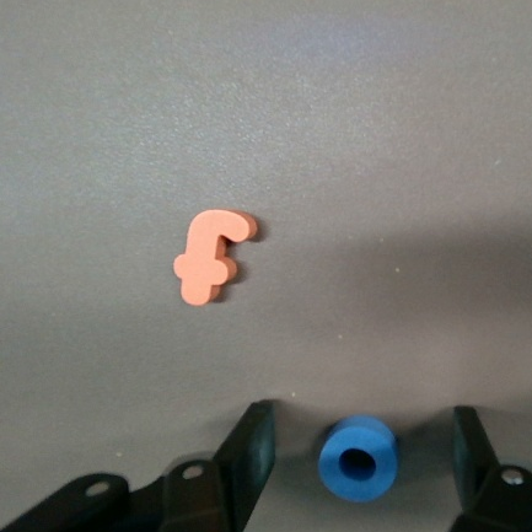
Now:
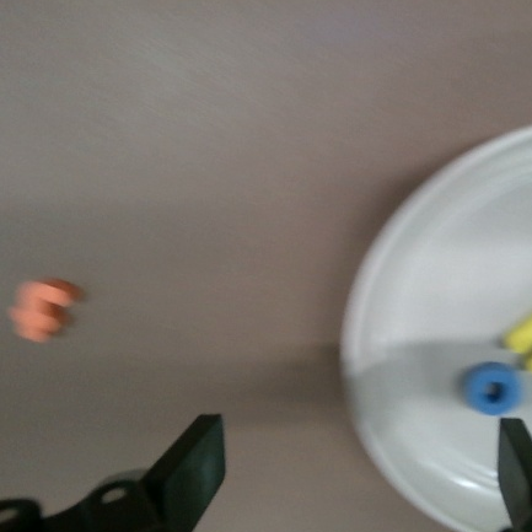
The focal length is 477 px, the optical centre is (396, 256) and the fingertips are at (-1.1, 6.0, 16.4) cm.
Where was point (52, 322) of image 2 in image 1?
[222, 275]
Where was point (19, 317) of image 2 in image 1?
[186, 270]
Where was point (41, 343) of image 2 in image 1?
[205, 311]
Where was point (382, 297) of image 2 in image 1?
out of view
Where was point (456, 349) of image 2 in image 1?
out of view
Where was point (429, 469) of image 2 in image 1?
out of view
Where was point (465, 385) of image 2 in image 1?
out of view
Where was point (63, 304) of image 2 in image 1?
[240, 243]
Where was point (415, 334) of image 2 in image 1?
out of view
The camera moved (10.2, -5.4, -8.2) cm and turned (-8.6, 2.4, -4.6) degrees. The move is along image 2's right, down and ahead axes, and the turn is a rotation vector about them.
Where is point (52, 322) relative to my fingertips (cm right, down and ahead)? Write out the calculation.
In image 1: (222, 275)
Lens distortion: small
With the camera's turn undone = (222, 275) rotated by (8.6, -2.4, 4.6) degrees = (199, 188)
Disparity in x = 199 − 52 = 147 px
Pixels from centre = 199 − 396 = -197 px
Depth = (focal length × move right − pixels from centre × move ahead) / disparity = (477 × 10.2 − (-197) × (-8.2)) / 147 = (4865.4 − 1615.4) / 147 = 3250 / 147 = 22.1 cm
Right of the camera ≈ -16.2 cm
Down from the camera ≈ 3.1 cm
Offset = (right, down, depth) − fingertips = (-16.2, 3.1, 22.1) − (-1.1, 6.0, 16.4) = (-15.1, -2.9, 5.7) cm
Between the fingers? no
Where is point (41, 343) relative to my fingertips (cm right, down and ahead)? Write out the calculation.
In image 1: (205, 311)
Lens distortion: small
With the camera's turn undone = (205, 311) rotated by (8.6, -2.4, 4.6) degrees = (181, 223)
Disparity in x = 181 − 41 = 140 px
Pixels from centre = 181 − 396 = -215 px
Depth = (focal length × move right − pixels from centre × move ahead) / disparity = (477 × 10.2 − (-215) × (-8.2)) / 140 = (4865.4 − 1763) / 140 = 3102.4 / 140 = 22.2 cm
Right of the camera ≈ -16.8 cm
Down from the camera ≈ 4.1 cm
Offset = (right, down, depth) − fingertips = (-16.8, 4.1, 22.2) − (-1.1, 6.0, 16.4) = (-15.7, -1.9, 5.8) cm
Between the fingers? no
